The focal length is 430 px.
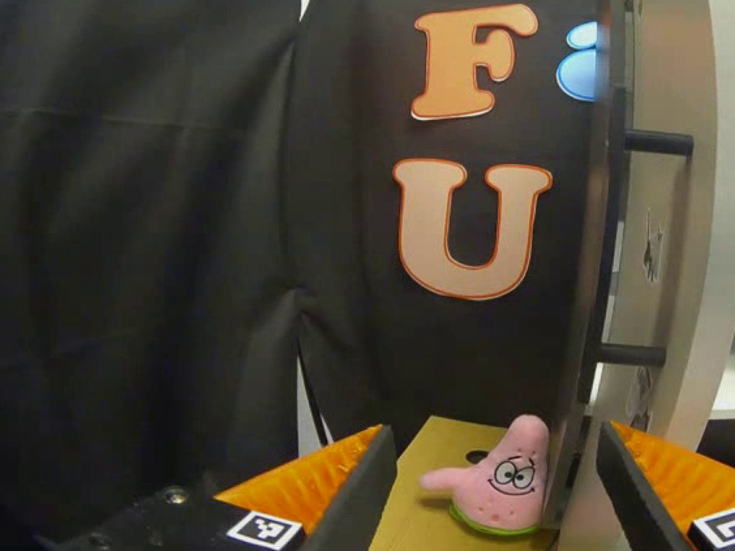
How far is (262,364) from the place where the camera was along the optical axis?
874mm

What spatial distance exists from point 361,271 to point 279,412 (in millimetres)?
419

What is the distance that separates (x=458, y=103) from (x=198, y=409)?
86.5cm

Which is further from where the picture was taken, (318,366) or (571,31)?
(318,366)

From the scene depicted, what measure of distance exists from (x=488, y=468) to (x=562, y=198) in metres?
0.562

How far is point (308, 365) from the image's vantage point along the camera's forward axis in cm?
97.5

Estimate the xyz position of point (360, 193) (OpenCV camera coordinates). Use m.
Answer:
(-0.020, -0.203, 0.911)

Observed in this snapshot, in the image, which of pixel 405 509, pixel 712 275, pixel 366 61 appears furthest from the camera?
pixel 366 61

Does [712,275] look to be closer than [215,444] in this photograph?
Yes

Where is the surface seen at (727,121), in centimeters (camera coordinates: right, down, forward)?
(11.2, -5.5, 8.7)

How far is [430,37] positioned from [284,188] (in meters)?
0.501

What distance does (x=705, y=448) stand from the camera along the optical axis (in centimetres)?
44.7

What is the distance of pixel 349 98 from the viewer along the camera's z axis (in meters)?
0.879

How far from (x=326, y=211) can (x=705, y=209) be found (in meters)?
0.853

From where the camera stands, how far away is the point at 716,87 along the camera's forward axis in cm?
8.7

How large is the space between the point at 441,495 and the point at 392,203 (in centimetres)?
65.7

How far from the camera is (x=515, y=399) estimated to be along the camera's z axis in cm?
85.4

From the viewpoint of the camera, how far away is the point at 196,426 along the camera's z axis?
721 mm

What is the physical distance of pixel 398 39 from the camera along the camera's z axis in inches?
32.04

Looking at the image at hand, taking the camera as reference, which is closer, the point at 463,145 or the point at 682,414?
the point at 682,414

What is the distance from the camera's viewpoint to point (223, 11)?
0.660m

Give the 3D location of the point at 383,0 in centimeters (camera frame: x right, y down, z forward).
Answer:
(-1.6, -74.8, 81.9)

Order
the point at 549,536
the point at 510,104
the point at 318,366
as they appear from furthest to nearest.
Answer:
the point at 318,366 > the point at 510,104 > the point at 549,536
